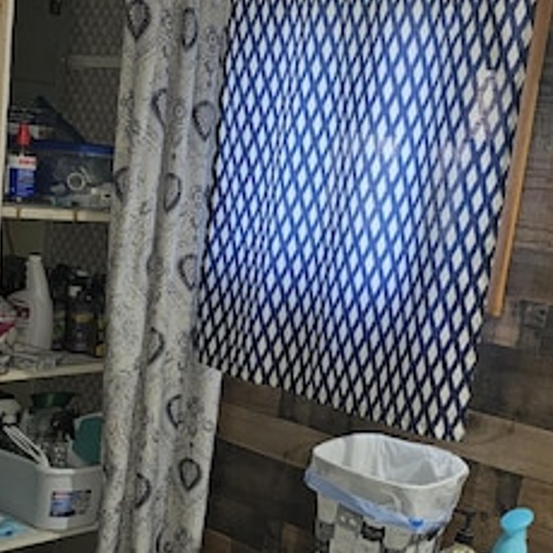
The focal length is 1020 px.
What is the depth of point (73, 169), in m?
2.285
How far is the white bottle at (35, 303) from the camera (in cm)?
238.9
